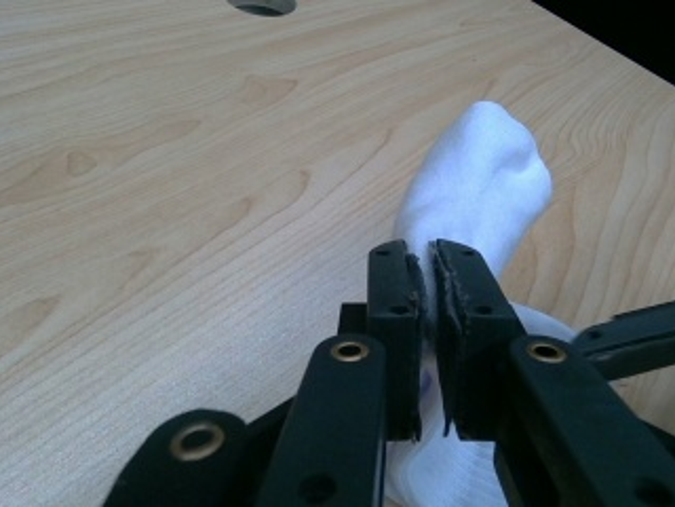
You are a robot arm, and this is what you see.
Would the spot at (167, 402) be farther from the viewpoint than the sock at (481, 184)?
yes

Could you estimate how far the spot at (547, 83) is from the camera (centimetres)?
about 32.9 cm

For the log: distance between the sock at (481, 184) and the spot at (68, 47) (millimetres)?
about 242 mm

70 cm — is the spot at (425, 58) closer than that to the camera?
yes

